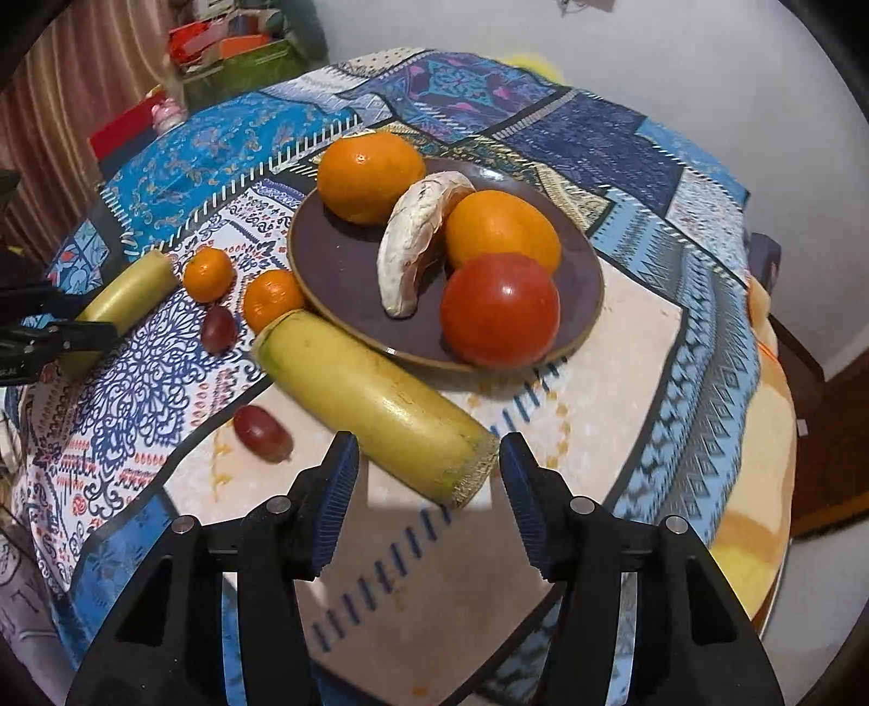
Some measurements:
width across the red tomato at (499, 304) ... 0.047 m
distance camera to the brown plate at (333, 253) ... 0.179 m
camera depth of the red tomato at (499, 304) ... 0.117 m
